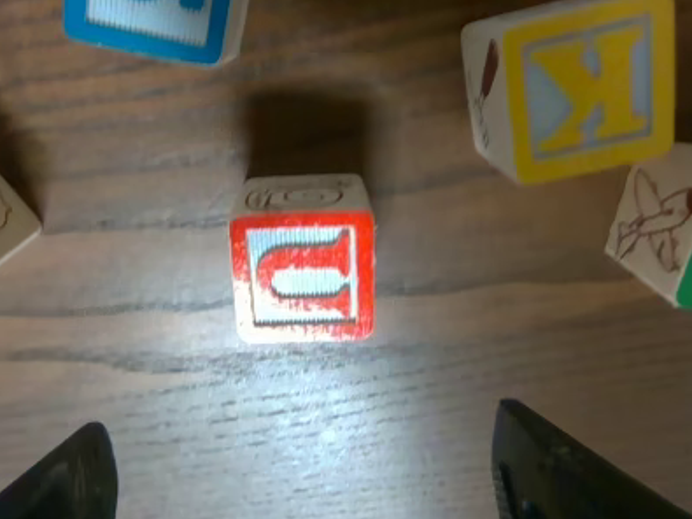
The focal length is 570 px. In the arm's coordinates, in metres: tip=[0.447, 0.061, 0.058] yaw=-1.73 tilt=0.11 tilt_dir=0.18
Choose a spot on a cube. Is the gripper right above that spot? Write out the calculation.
Cube: at (566, 60)
Where the gripper would land: (297, 303)
Gap right in the image ≈ 0.050 m
Gap up in the image ≈ 0.064 m
Image right, in the arm's axes = (cos(yaw), sin(yaw)) = (cos(-1.73), sin(-1.73)) = (-0.159, -0.987)
Image up, in the arm's axes = (-sin(yaw), cos(yaw)) = (0.987, -0.159)
Move = gap right × image right + gap up × image up = 0.050 × (-0.159, -0.987) + 0.064 × (0.987, -0.159) = (0.055, -0.060) m
Goal = tip + move = (0.447, 0.061) + (0.055, -0.060) = (0.502, 0.001) m
Distance to move = √(0.055² + (-0.060)²) = 0.081 m
Lined up (within 0.02 m)? 0.081 ≥ 0.02, so no
